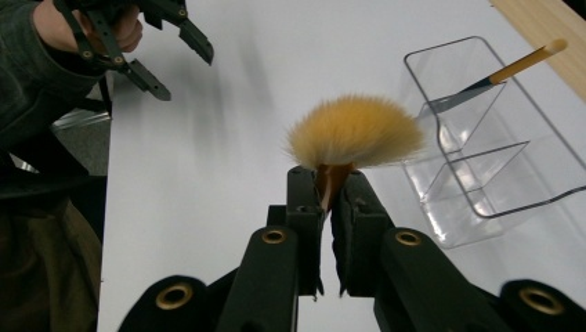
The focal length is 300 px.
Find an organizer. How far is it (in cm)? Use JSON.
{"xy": [496, 166], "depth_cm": 22.7}
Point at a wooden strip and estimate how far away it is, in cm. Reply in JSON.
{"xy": [543, 20], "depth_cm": 38.4}
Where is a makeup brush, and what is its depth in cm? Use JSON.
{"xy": [357, 133], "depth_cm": 8.7}
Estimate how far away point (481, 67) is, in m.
0.228
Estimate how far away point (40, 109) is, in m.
0.348
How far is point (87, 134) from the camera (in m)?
1.243
